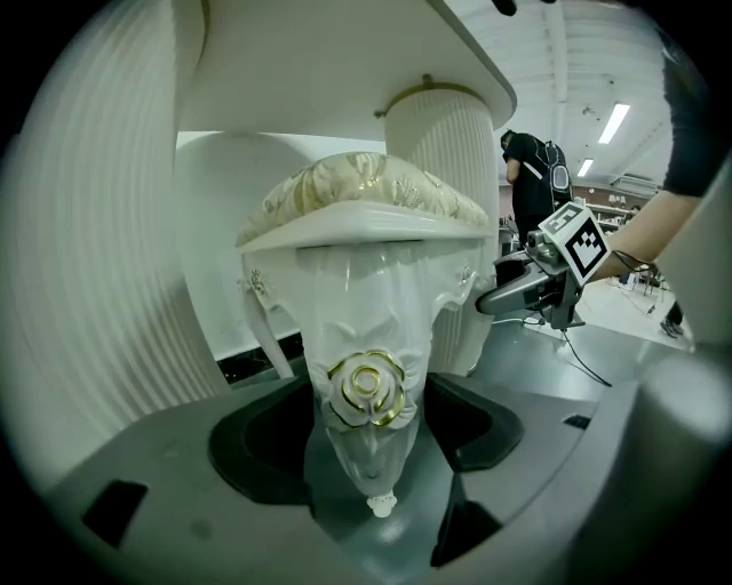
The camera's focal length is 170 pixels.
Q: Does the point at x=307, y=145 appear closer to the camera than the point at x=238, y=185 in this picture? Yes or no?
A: no
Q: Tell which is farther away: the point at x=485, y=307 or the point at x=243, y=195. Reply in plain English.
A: Of the point at x=485, y=307 and the point at x=243, y=195, the one sitting further away is the point at x=243, y=195.
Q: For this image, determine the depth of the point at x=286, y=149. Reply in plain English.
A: The point at x=286, y=149 has a depth from the camera of 40.2 centimeters.
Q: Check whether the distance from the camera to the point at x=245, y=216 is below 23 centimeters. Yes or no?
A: no
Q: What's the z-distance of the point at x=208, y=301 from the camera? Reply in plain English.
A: The range from the camera to the point at x=208, y=301 is 35.8 centimeters.
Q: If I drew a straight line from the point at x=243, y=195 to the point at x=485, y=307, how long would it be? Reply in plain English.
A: Between the point at x=243, y=195 and the point at x=485, y=307, the distance is 58.3 centimeters.
